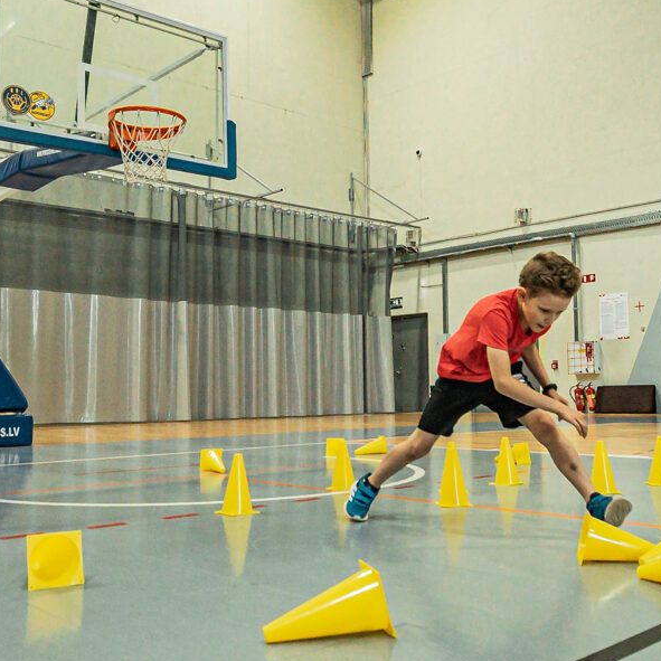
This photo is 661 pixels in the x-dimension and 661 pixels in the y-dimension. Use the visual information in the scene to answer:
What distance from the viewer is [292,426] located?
1200 cm

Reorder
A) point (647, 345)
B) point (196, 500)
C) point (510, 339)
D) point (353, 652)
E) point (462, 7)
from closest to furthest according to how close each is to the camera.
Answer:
point (353, 652), point (510, 339), point (196, 500), point (647, 345), point (462, 7)

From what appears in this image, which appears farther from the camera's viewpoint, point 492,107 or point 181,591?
point 492,107

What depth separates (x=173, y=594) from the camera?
7.52 feet

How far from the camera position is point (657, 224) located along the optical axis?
13593 mm

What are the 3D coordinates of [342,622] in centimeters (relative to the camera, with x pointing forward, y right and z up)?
(192, 3, -74)

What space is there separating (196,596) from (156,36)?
664 centimetres

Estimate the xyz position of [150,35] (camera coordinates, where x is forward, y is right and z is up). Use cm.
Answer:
(753, -179, 294)

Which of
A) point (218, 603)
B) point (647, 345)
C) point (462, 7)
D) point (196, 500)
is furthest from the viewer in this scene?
point (462, 7)

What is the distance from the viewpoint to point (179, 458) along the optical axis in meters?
6.81

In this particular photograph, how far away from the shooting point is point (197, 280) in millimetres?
14828

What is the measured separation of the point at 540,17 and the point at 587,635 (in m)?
15.8

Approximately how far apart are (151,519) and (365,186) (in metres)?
15.5

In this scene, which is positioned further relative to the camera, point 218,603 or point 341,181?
point 341,181

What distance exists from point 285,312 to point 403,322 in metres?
3.49

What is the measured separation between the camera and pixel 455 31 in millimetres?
16905

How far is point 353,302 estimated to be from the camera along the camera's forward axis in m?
17.2

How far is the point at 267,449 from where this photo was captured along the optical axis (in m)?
7.78

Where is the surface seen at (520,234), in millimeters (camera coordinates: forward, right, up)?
(15610, 3923, 1985)

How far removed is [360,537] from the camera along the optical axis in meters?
3.15

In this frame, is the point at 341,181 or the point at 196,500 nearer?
the point at 196,500

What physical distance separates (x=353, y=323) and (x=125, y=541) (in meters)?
14.0

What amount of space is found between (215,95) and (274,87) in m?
9.41
